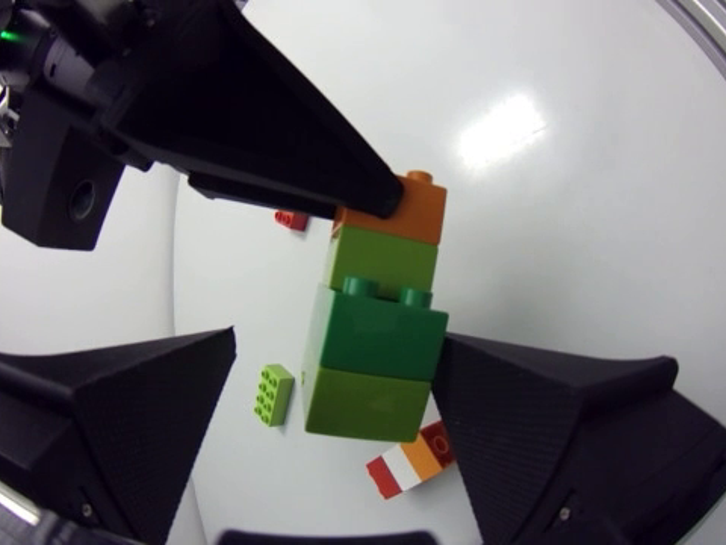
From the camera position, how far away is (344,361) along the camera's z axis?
8.5 cm

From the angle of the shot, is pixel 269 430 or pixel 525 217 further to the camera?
pixel 269 430

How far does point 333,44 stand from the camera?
345 millimetres

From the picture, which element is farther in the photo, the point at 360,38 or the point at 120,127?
the point at 360,38

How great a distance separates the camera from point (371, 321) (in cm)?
8.6

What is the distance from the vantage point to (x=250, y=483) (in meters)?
0.387

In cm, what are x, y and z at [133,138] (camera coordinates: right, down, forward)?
(-5.4, -3.1, 6.4)

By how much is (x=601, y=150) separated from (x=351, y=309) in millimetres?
179

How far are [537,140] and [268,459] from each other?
41.6cm

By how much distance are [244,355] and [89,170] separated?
35.6cm

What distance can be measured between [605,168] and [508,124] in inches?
2.90

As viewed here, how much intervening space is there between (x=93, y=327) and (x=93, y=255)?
160 millimetres

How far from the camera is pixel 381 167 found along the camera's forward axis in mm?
94

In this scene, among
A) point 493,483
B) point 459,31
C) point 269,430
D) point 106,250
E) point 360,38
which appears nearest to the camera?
point 493,483

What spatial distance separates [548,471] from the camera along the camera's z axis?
5.2cm

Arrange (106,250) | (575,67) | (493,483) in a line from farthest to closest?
(106,250) → (575,67) → (493,483)

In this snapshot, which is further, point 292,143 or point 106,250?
point 106,250

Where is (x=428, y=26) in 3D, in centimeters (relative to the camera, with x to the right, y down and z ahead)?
(6.6, -21.8, 24.8)

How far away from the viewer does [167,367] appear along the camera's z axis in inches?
2.58

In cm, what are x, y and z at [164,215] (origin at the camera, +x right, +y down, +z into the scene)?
(-48.3, -13.3, 73.0)

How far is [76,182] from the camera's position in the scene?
8.8 centimetres

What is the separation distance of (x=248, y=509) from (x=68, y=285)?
54.7 centimetres

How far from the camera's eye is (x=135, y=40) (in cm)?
5.6
